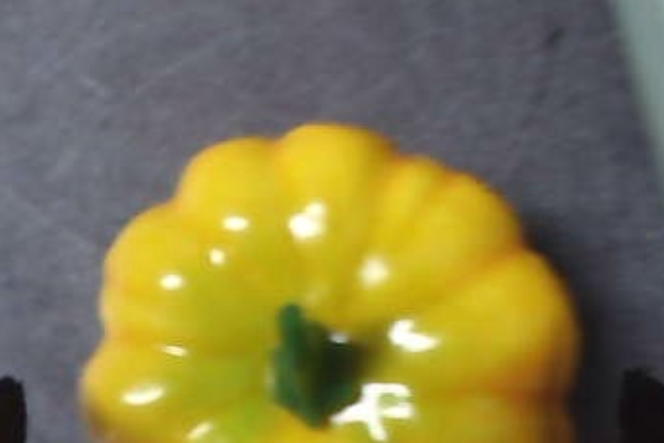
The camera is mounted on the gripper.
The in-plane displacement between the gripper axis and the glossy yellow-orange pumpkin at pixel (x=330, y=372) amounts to 0.0 cm right and 0.4 cm up.
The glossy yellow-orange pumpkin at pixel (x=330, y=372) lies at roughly 12.3 cm from the camera.
